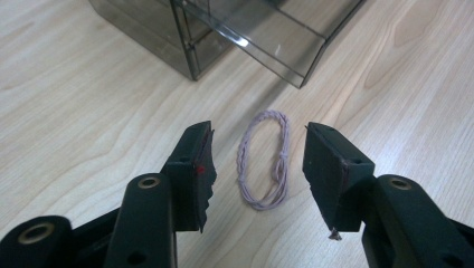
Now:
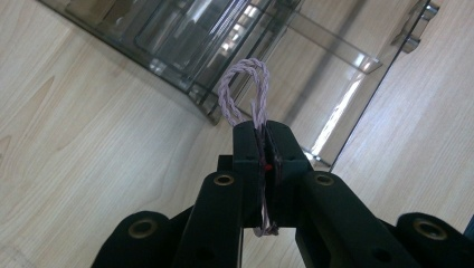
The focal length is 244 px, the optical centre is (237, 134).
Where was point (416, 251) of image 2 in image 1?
on the gripper
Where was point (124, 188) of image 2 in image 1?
[68, 138]
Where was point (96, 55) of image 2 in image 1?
[86, 10]
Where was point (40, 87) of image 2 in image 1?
[14, 29]
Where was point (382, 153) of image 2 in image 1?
[391, 132]
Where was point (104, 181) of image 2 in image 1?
[47, 127]
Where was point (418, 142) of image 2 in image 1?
[433, 124]
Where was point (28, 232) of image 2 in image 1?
out of view
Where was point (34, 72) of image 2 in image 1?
[13, 15]
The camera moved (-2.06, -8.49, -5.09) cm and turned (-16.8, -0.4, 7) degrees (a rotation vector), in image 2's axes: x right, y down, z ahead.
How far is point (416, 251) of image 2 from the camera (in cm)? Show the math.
In image 1: it moves with the camera, so can't triangulate
Estimated depth ≈ 5.5 cm
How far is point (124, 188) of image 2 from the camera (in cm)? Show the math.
In image 1: (68, 138)
Lens distortion: small
Corrected for the turn = (68, 138) rotated by (16.8, 0.4, -7) degrees = (63, 86)
Disparity in y = 86 - 188 = -102 px
Pixels from centre = 86 - 134 = -48 px
Depth = (focal length × move down - pixels from centre × move ahead) / disparity = (244 × (-8.49) - (-48) × (-5.09)) / (-102) = (-2071.56 - 244.32) / (-102) = -2315.88 / (-102) = 22.7 cm
